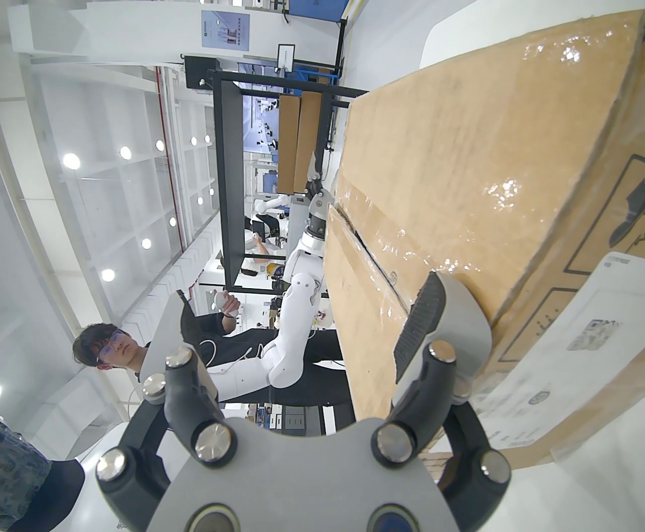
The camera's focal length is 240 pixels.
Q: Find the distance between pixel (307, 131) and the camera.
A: roughly 76.6 centimetres
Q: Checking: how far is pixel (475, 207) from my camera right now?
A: roughly 8.7 centimetres
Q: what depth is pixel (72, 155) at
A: roughly 307.2 centimetres
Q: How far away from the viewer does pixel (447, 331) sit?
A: roughly 7.7 centimetres
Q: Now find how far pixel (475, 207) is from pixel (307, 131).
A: roughly 80.0 centimetres
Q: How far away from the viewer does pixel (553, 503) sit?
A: roughly 18.0 centimetres
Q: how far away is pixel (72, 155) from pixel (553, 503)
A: roughly 490.0 centimetres
